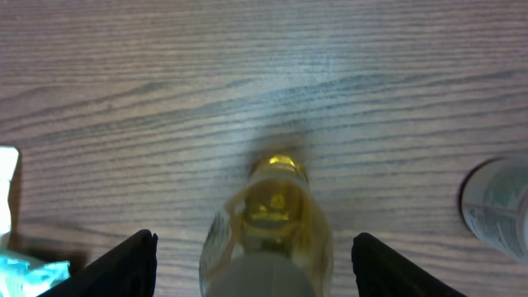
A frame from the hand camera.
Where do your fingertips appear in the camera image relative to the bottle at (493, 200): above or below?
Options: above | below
below
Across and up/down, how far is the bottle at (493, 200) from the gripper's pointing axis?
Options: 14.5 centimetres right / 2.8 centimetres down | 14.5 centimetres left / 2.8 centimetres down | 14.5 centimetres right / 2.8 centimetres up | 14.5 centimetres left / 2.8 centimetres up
14.5 centimetres right / 2.8 centimetres down
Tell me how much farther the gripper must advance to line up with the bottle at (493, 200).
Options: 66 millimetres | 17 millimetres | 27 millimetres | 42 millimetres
66 millimetres
